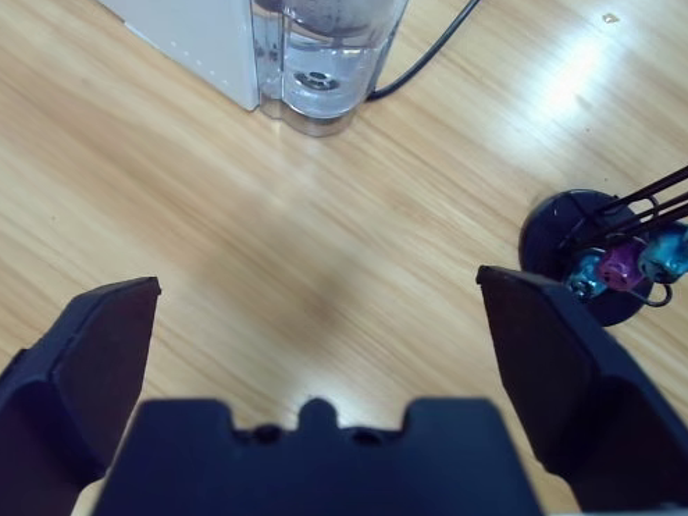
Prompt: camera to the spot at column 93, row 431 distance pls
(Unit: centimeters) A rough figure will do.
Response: roughly 8 cm

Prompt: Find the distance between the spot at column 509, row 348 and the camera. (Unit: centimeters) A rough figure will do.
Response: roughly 11 cm

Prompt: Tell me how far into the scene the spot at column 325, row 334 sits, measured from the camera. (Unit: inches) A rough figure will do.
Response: roughly 12 in

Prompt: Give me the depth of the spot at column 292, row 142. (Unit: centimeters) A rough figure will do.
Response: roughly 33 cm

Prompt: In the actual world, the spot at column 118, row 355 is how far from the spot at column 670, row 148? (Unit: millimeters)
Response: roughly 462 mm

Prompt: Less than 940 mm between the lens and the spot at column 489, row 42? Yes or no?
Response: yes

